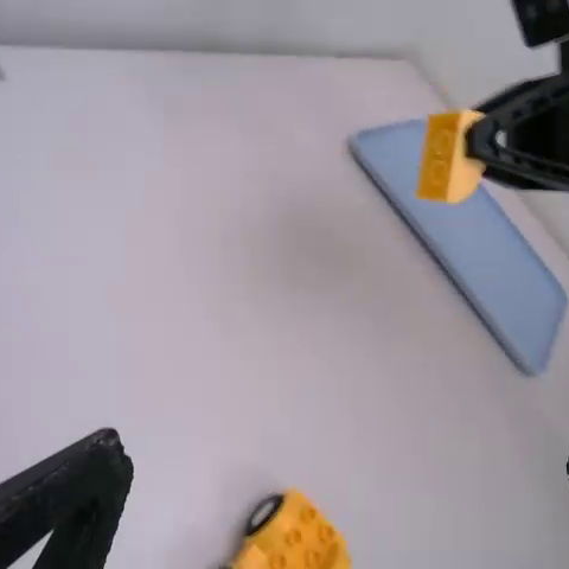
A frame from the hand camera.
to get to the yellow block at (451,174), which way does the gripper go and how far on each axis
[a] 5.5 cm to the right / 2.0 cm up / 17.1 cm forward
[b] 5.5 cm to the left / 2.0 cm down / 17.1 cm forward
[c] 5.5 cm to the right / 2.0 cm down / 17.1 cm forward
[d] 5.5 cm to the left / 2.0 cm up / 17.1 cm forward
a
